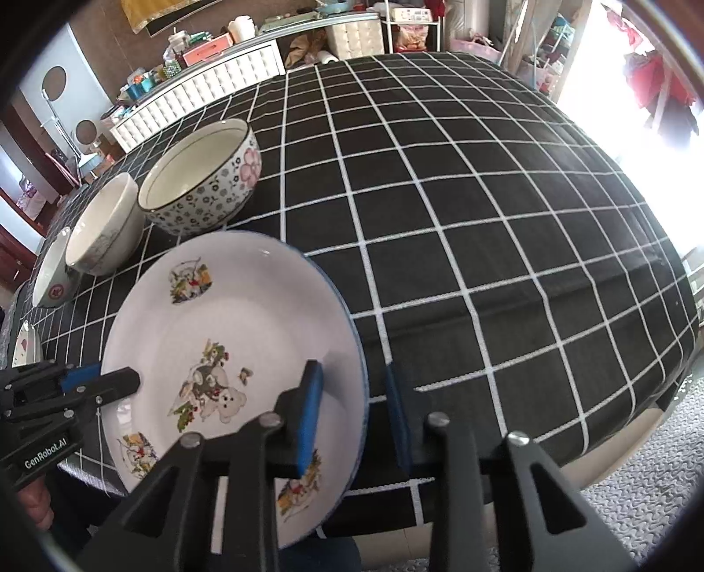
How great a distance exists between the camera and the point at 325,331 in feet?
0.38

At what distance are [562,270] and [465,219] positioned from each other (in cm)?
7.6

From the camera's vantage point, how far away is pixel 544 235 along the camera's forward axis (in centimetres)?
15.1

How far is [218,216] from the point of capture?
16.2cm

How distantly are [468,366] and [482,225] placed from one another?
0.305 feet

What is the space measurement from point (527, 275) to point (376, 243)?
0.10 meters

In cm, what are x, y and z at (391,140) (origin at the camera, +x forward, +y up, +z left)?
(20.6, 13.8, -3.4)

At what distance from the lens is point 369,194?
18.1cm

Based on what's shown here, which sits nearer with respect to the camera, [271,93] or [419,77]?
[419,77]

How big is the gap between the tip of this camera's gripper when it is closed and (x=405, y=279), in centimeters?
6.0

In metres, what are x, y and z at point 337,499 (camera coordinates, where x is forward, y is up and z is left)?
(0.081, -0.075, 0.006)

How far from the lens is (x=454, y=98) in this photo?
9.26 inches

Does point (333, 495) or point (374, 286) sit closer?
point (333, 495)

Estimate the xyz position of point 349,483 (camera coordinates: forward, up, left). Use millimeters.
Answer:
(83, -69, 1)

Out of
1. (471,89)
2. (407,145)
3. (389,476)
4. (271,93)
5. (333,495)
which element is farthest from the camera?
(271,93)

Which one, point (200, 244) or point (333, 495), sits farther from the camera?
point (200, 244)

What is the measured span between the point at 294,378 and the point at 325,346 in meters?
0.03

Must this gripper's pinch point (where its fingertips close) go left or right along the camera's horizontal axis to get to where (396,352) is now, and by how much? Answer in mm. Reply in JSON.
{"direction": "right", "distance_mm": 21}

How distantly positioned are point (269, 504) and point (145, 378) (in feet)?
0.48

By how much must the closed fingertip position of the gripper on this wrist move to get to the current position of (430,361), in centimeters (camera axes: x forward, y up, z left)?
(0.1, 0.5, -3.9)

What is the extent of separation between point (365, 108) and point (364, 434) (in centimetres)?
29.5

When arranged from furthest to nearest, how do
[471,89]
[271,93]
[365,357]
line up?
1. [271,93]
2. [471,89]
3. [365,357]

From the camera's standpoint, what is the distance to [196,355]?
0.14m

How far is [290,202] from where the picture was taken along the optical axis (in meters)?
0.19

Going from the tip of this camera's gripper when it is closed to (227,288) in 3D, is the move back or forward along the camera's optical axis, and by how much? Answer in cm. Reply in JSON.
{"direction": "forward", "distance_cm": 2.2}

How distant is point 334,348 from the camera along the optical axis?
11.1cm

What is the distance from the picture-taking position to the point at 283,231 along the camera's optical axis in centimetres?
17.8
